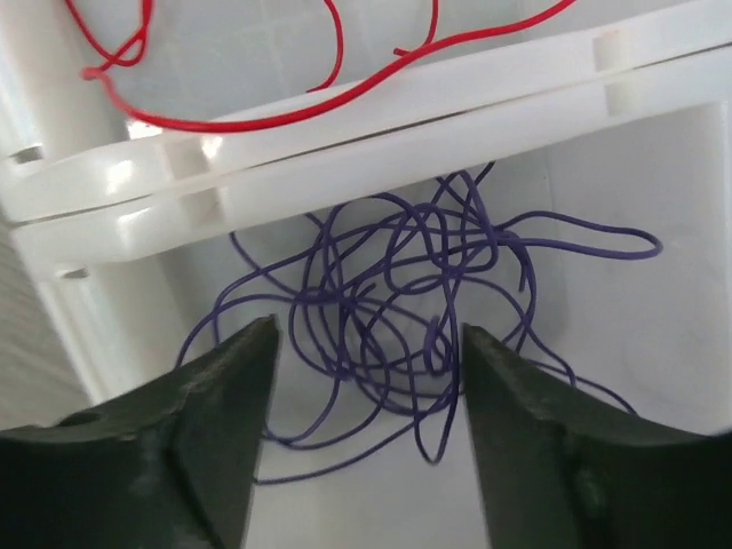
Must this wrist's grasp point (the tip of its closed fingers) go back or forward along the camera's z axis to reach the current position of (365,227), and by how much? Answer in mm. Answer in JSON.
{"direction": "forward", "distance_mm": 28}

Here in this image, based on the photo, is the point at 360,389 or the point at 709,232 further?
the point at 360,389

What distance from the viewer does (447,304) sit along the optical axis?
0.610 feet

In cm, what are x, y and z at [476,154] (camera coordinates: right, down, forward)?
(2.3, -2.5, 10.3)

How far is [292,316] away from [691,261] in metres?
0.126

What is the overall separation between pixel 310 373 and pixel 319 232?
0.055 m

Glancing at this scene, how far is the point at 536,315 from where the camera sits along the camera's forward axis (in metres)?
0.201

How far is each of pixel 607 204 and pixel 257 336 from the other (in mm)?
114

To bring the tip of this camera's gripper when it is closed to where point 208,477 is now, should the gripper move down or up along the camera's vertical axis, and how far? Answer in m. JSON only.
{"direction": "down", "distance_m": 0.019}

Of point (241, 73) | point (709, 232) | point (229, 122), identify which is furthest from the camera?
point (241, 73)

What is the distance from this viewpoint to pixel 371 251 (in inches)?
7.10

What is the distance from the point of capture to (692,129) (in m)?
0.116

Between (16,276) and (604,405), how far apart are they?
18.0cm

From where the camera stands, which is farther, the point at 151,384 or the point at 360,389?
the point at 360,389

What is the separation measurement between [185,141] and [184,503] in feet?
0.207

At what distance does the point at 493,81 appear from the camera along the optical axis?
0.100 m

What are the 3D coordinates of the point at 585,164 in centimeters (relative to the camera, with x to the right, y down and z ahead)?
(7.2, -3.6, 16.0)

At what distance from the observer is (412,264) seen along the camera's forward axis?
0.184 m

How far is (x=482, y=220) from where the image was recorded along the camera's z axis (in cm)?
18.0

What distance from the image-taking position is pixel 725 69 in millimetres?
108

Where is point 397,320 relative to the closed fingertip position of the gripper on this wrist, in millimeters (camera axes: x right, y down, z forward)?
(12, 0, 37)

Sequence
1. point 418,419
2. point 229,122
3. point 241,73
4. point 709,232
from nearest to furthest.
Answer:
1. point 229,122
2. point 709,232
3. point 241,73
4. point 418,419

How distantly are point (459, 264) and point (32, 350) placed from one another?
0.505 feet

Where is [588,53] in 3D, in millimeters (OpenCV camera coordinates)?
(47, -47, 103)

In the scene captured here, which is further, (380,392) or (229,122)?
(380,392)

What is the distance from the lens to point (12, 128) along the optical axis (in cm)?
11.9

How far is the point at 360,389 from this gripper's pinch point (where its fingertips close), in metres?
0.055
